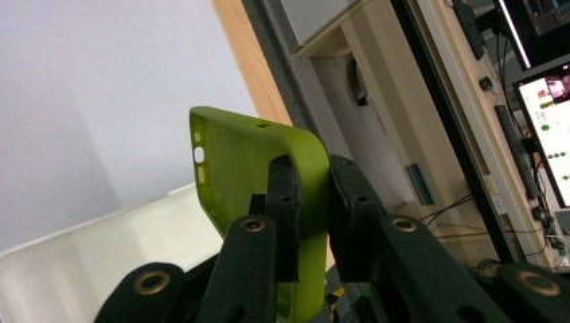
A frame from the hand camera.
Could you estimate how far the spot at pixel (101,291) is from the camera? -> 29.0 cm.
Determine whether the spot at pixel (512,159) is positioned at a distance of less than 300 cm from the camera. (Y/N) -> Y.
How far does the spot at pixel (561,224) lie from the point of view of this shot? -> 140.7 cm.
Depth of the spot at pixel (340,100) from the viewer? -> 188.9 cm.
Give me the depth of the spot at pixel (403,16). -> 95.1 cm.
